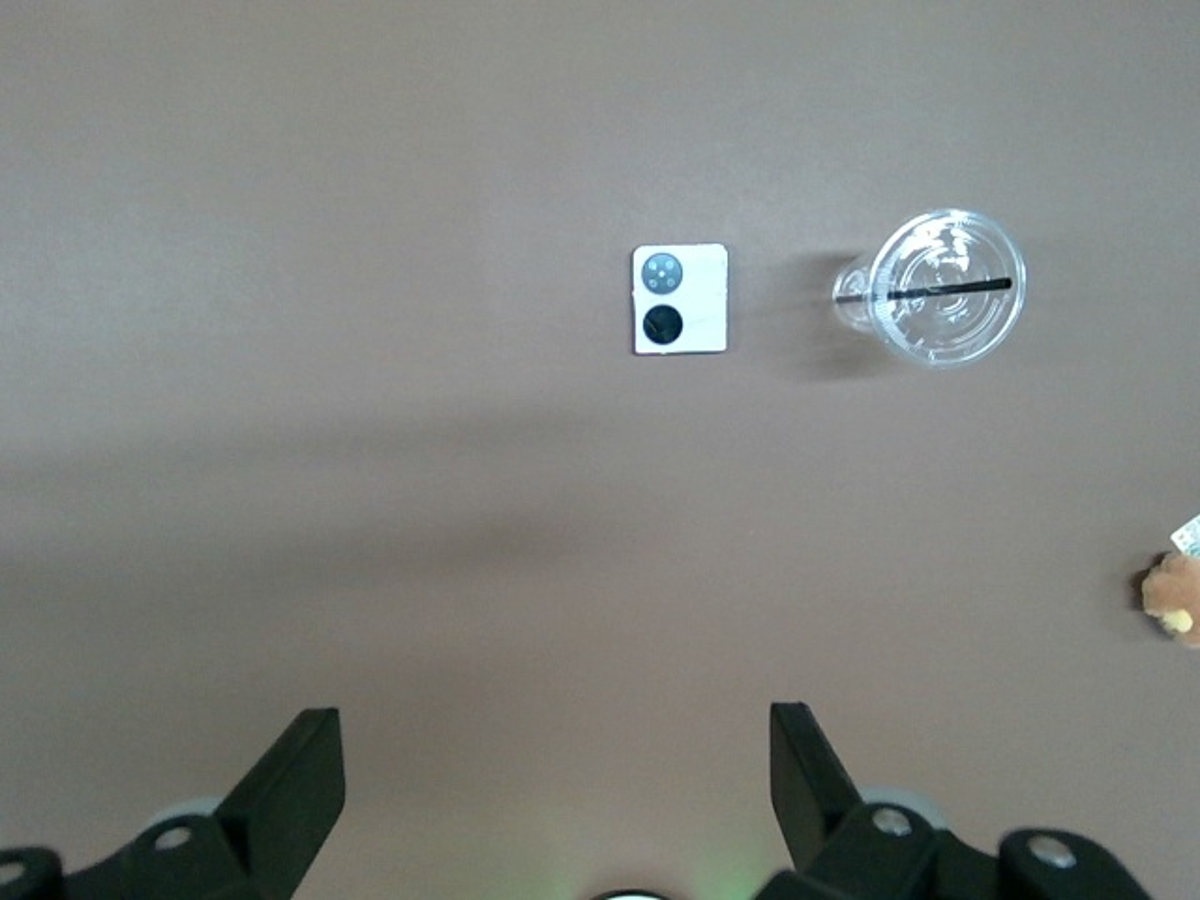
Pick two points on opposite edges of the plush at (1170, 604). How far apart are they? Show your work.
Physical size ≈ 6.8 cm
Edge pixels: (1170, 554), (1170, 634)
Size in pixels = 634 - 554 = 80 px
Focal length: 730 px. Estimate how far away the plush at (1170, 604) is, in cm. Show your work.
Depth = focal length × physical size / size in pixels = 730 × 6.8 / 80 = 62.0 cm
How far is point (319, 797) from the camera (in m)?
0.138
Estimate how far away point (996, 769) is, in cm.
66.2
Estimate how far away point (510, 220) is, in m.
0.583
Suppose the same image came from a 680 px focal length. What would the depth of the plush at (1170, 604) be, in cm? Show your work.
Depth = focal length × physical size / size in pixels = 680 × 6.8 / 80 = 57.8 cm
